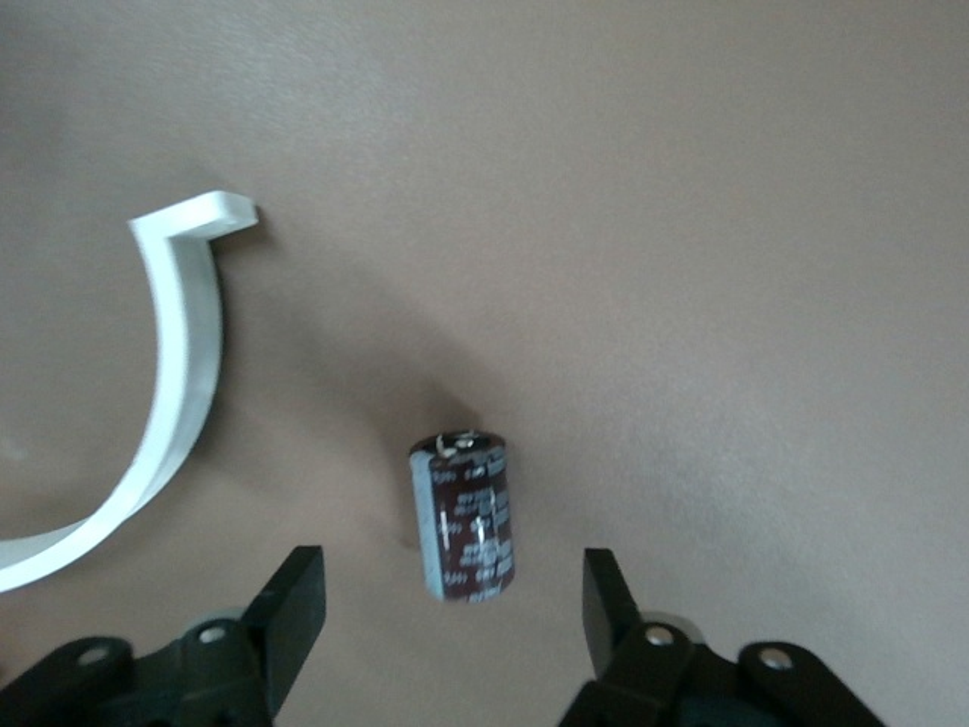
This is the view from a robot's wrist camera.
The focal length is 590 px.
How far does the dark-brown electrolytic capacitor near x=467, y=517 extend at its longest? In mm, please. ~52 millimetres
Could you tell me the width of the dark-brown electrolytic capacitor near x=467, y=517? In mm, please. ~29 millimetres
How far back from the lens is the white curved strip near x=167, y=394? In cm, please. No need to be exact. ~16 centimetres
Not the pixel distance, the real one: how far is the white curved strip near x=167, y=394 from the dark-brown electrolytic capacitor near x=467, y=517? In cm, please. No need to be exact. ~9 centimetres
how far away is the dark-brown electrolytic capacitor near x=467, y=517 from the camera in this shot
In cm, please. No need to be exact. ~18 centimetres
